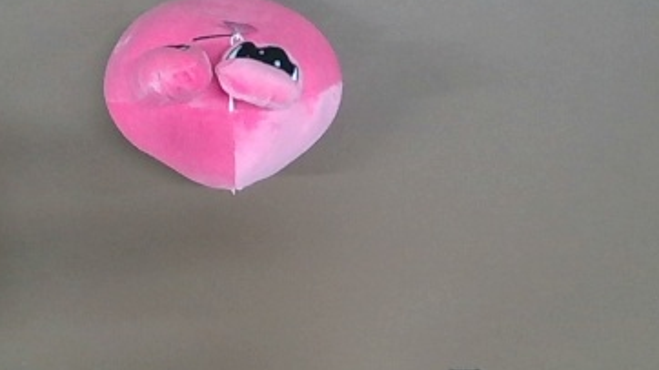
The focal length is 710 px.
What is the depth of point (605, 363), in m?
0.680
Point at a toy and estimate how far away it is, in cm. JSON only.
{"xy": [221, 86], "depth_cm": 47.1}
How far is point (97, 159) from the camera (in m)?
0.654
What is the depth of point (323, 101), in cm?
54.0
